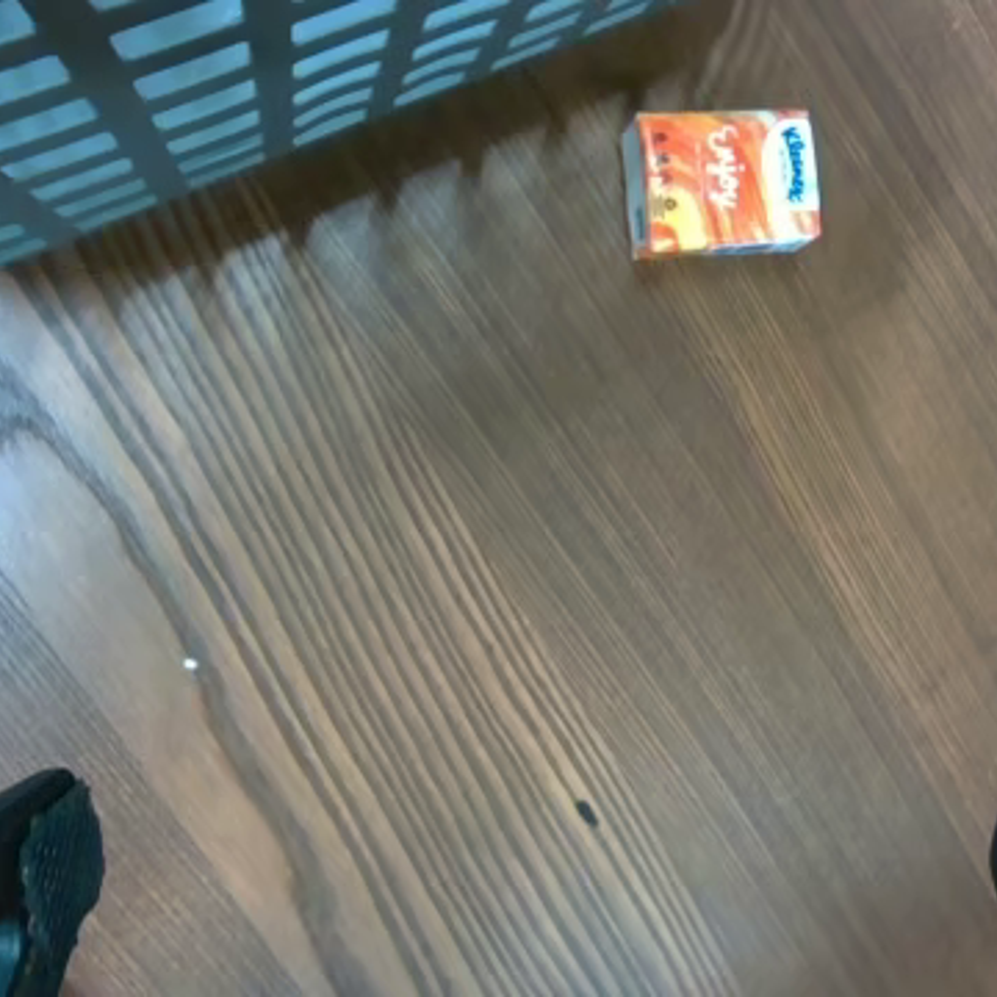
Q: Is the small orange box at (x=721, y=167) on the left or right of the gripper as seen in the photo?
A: right
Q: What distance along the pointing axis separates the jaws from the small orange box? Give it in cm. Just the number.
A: 29.6
